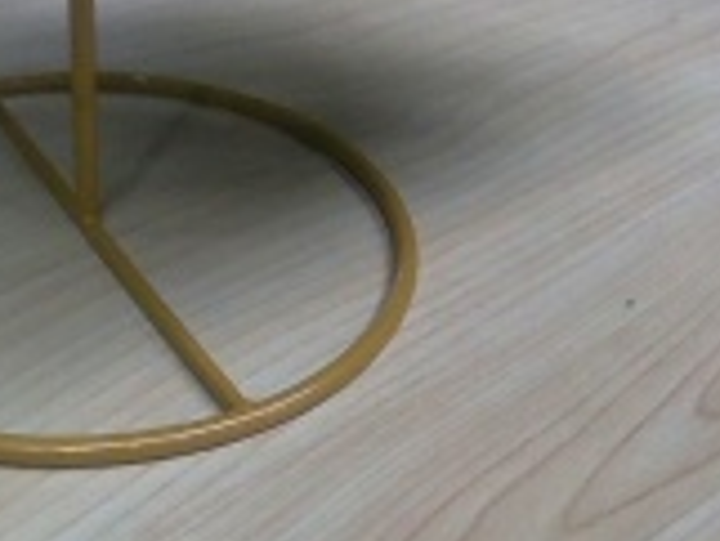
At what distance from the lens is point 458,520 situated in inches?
6.87

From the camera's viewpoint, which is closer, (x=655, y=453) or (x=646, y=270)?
(x=655, y=453)

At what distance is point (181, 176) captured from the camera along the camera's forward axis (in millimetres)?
263

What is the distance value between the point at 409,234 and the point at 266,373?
0.064m

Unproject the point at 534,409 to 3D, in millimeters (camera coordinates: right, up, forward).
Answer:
(36, -29, 203)

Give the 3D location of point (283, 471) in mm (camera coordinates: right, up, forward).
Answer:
(-14, -38, 178)

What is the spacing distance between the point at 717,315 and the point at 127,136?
0.538ft

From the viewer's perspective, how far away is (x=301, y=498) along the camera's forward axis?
17.4 cm

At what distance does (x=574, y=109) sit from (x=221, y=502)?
207 mm

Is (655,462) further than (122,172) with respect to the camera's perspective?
No

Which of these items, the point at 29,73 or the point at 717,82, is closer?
the point at 29,73

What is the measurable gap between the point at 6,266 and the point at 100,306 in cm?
2.7

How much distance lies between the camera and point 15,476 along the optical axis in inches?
6.62

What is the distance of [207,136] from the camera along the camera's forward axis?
0.284 metres

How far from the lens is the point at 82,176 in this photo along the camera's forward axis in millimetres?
227

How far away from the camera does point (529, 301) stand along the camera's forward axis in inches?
9.25

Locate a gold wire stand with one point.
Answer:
(87, 181)

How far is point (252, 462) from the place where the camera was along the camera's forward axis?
17.9 centimetres
